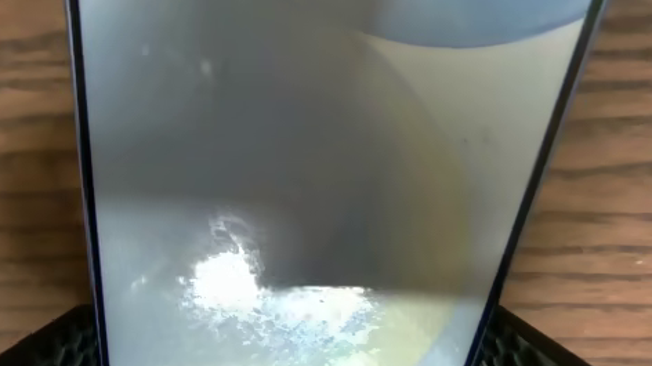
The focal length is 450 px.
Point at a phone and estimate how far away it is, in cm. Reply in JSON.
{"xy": [328, 65], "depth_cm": 6.9}
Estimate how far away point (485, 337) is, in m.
0.079
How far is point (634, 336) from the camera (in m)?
0.096
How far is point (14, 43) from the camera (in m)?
0.075
